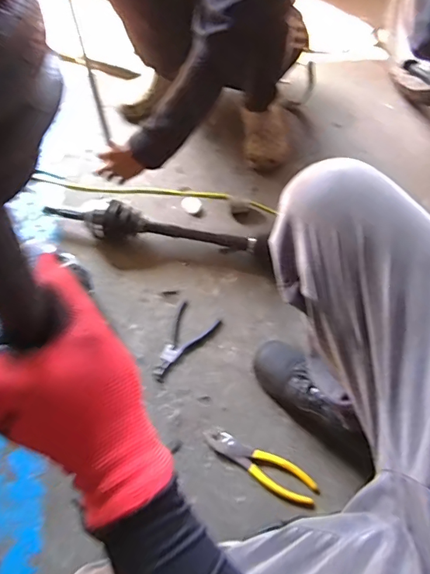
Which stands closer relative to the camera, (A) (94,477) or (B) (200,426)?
(A) (94,477)

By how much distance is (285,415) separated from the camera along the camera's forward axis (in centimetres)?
81.7

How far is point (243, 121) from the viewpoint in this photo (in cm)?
113.0

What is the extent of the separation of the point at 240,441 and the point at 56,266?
61.9 cm

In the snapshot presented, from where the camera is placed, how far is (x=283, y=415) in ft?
2.683

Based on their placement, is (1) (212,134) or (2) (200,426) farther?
(1) (212,134)

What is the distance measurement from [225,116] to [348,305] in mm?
822

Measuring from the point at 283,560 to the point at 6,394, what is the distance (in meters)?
0.261

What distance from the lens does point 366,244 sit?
46.2 cm

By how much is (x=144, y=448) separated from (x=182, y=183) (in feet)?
3.035

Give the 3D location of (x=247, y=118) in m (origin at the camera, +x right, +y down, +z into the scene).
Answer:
(0.078, -0.405, 1.098)

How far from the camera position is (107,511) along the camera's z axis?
23.5cm

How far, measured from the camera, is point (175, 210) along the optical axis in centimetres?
104.7

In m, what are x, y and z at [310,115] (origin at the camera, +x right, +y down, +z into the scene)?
(0.253, -0.454, 1.206)

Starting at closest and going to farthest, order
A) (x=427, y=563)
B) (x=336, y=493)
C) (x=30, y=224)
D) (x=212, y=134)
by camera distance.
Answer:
1. (x=427, y=563)
2. (x=336, y=493)
3. (x=30, y=224)
4. (x=212, y=134)

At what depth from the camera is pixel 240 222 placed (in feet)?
3.364

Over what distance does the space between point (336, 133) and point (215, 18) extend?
0.527 m

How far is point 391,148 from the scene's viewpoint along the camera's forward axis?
3.821 ft

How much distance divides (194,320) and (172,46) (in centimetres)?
59.6

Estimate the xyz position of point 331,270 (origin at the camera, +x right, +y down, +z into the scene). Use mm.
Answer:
(125, -18, 489)

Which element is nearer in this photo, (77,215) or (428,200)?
(77,215)

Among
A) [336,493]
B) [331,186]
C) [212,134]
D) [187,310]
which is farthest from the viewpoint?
[212,134]

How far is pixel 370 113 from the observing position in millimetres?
1216
